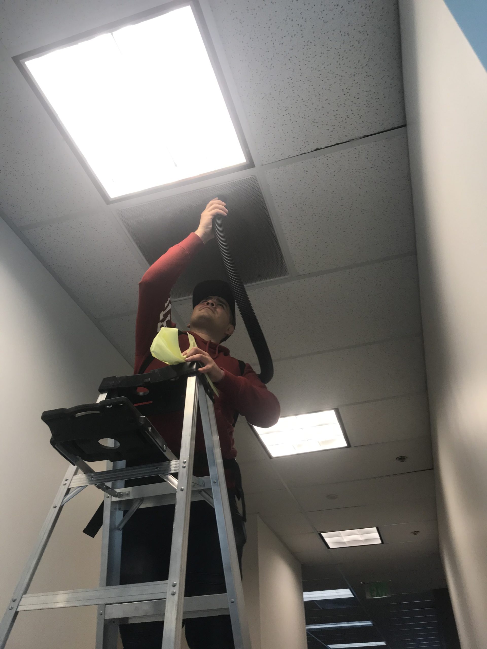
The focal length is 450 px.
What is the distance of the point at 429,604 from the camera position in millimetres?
6707

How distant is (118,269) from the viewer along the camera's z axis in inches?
87.3

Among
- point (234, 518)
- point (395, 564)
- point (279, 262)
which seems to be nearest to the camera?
point (234, 518)

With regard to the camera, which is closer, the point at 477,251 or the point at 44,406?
the point at 477,251

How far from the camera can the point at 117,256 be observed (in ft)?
7.06

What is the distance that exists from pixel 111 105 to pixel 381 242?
1297 mm

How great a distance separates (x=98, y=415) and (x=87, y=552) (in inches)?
52.6

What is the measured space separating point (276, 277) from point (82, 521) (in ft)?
4.91

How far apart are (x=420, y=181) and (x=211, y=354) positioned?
0.98 m

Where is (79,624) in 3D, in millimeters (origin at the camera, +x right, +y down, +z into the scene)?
(-722, 1324, 1968)

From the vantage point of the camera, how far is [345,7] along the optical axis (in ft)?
4.68

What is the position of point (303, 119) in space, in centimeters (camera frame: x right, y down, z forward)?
(23, -78, 169)

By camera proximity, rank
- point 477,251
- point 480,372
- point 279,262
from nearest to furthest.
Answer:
point 477,251 < point 480,372 < point 279,262

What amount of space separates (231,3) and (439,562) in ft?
19.7

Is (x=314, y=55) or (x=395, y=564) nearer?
(x=314, y=55)

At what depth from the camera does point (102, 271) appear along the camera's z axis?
222 centimetres

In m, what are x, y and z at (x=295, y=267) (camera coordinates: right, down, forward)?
(0.26, -0.28, 2.21)

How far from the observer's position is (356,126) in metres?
1.71

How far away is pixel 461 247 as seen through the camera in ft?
3.63

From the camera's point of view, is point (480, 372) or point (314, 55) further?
point (314, 55)

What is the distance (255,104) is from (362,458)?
2.85 m

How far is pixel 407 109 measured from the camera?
63.4 inches

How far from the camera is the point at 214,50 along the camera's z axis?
1526 millimetres
